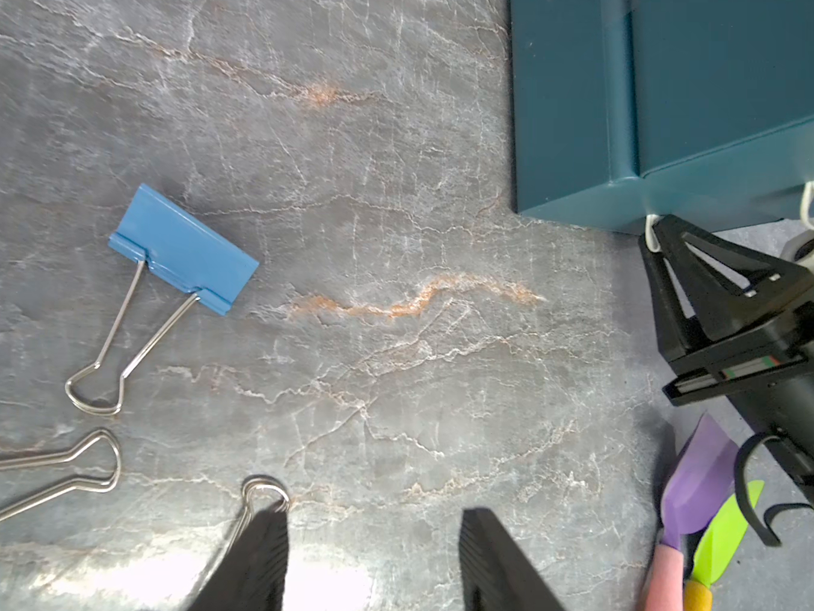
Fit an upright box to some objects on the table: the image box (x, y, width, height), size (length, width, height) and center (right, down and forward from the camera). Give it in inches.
blue binder clip: [64, 184, 195, 232]; [3.2, 2.0, 0.7]; [-4.0, 0.2, 5.8] in

